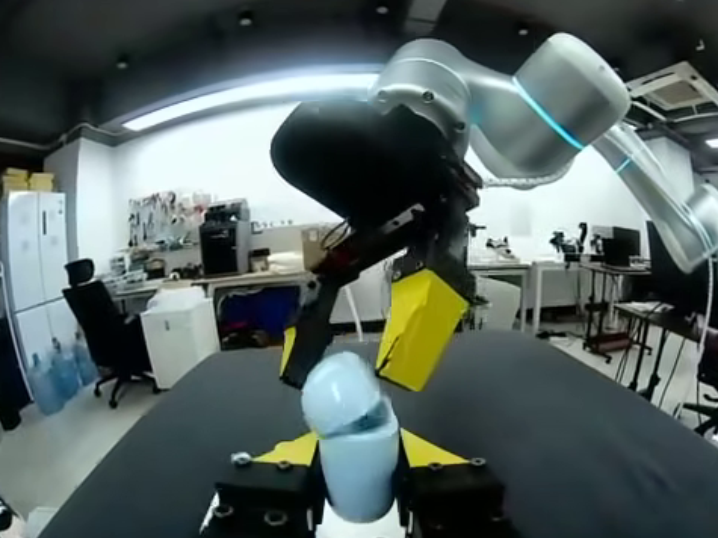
depth to point [260, 307]	8.8 ft.
depth to the pale blue earbud case at [352, 439]	0.3 ft.
depth to point [112, 239]	9.8 ft.
depth to point [485, 432]	1.0 ft.
depth to point [275, 266]	8.3 ft.
depth to point [289, 407]	1.2 ft.
direct distance the pale blue earbud case at [352, 439]–point [156, 215]	12.1 ft.
